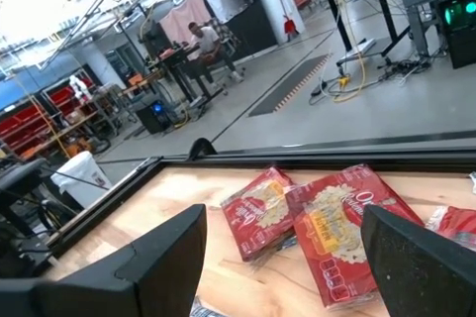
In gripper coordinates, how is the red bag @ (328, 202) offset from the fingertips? Right: 66 mm, down: 107 mm, forward: 214 mm
